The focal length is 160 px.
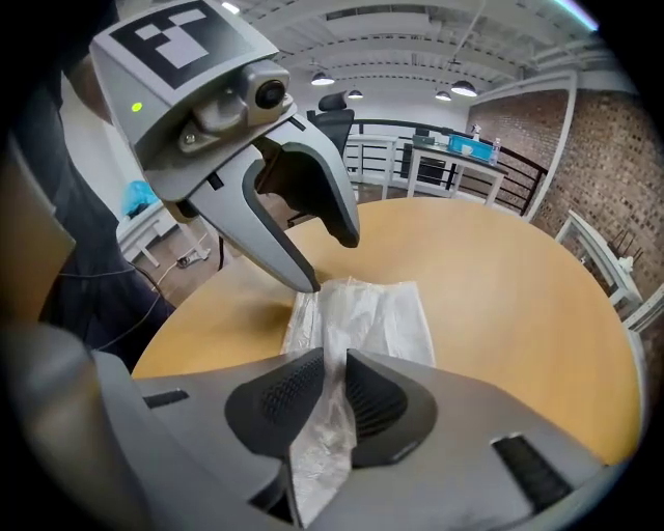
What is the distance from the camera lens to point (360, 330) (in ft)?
0.390

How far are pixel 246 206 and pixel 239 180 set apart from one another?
16 millimetres

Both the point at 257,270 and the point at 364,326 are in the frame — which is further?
the point at 257,270

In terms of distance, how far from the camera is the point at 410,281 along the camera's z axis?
0.145 meters

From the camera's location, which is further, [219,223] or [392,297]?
[392,297]

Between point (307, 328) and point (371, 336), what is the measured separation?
0.172 feet

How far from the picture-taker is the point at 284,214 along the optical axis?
1844 millimetres

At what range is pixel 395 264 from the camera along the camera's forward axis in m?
0.162

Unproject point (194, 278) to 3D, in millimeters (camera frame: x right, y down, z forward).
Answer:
(-1413, 103, 1277)

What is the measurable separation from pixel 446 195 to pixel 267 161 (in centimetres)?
278.3

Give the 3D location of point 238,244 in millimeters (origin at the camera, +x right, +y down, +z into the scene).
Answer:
(-54, -14, 80)

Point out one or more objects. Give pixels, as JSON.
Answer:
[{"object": "film", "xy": [368, 316]}]

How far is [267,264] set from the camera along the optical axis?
0.091m

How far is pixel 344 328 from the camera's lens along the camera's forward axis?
0.398 feet

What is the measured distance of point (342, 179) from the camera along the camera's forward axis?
0.119 m

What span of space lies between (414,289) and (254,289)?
0.161 m

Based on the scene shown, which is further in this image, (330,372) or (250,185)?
(330,372)

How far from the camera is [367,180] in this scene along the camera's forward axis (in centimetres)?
226.6
